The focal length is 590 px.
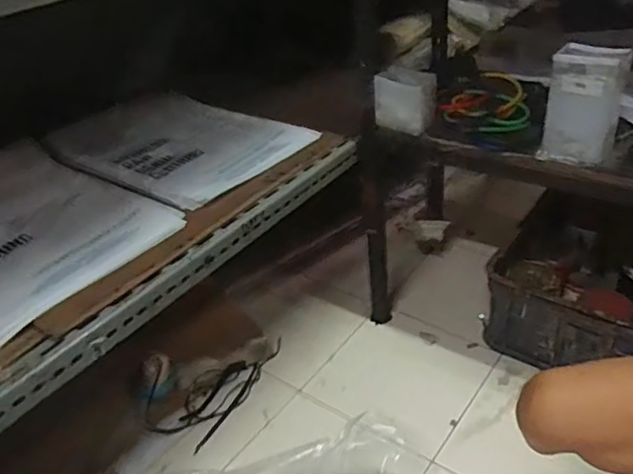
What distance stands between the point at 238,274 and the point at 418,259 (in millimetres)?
456

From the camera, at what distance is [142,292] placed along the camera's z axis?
0.780m

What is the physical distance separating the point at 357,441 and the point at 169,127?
0.669m

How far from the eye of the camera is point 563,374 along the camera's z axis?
0.718 metres

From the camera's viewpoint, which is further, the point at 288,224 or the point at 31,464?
the point at 288,224

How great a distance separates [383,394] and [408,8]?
960mm

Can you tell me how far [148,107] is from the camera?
1232 mm

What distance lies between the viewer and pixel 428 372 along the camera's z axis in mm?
1163

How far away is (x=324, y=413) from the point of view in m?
1.099

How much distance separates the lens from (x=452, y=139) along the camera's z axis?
979 millimetres

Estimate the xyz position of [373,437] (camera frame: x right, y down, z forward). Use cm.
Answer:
(9.0, 31.7, 92.5)

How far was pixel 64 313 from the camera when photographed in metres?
0.735

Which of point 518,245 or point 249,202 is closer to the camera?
point 249,202

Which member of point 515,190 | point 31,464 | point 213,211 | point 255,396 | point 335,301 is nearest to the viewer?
point 213,211

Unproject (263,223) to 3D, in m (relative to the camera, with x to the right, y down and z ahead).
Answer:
(-0.081, -0.022, 0.919)

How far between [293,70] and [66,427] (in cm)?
106.8

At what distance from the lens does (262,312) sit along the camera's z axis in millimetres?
1339

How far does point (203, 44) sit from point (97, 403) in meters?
0.884

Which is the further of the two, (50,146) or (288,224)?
(288,224)

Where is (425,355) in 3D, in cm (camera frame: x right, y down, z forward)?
(22.5, 24.3, 120.0)

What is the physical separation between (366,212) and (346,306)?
259 mm

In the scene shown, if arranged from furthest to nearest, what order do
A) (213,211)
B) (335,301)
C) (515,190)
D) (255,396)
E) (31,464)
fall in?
1. (515,190)
2. (335,301)
3. (255,396)
4. (31,464)
5. (213,211)

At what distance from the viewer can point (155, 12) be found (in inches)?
52.33
